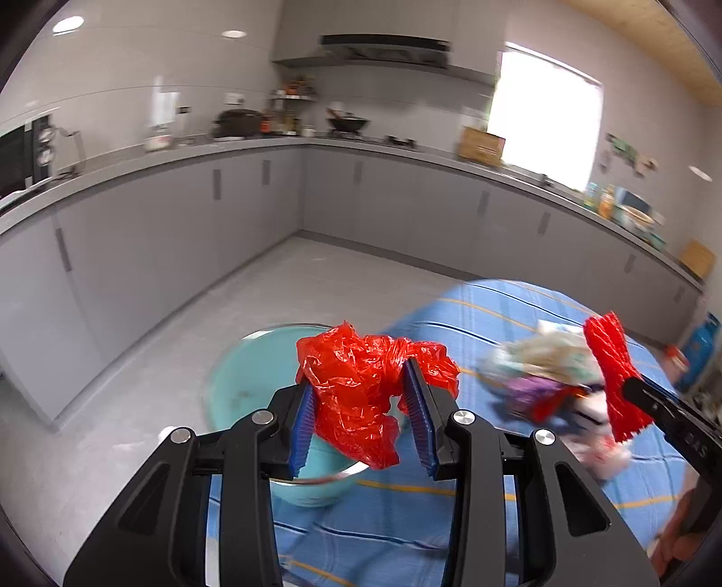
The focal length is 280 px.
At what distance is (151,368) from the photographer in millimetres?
889

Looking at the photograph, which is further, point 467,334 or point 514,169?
point 514,169

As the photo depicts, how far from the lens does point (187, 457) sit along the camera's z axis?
55mm

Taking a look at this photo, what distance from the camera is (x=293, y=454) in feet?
0.224

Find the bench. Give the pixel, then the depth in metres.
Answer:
(410,513), 0.224 metres

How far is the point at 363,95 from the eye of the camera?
1.897m

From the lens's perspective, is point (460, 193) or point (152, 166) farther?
point (460, 193)

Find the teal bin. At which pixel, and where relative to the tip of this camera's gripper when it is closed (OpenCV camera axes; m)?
(239,384), offset (-0.163, 0.083, 0.207)

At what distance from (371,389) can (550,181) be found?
243.9 cm

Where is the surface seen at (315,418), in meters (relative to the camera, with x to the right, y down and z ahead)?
(-0.018, 0.047, 0.100)

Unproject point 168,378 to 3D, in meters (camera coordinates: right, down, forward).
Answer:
(-0.762, 0.321, 0.879)

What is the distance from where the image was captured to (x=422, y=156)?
1537 mm

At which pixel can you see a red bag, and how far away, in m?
(361, 393), 0.105 m

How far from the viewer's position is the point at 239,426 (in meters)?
0.071

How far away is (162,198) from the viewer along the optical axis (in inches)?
33.10

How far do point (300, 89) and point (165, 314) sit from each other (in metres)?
2.050

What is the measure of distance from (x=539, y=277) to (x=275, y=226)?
72.64 inches

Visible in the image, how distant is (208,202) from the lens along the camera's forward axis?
110.3 cm

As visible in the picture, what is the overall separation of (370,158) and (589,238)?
1.585 m

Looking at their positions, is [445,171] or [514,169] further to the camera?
[514,169]
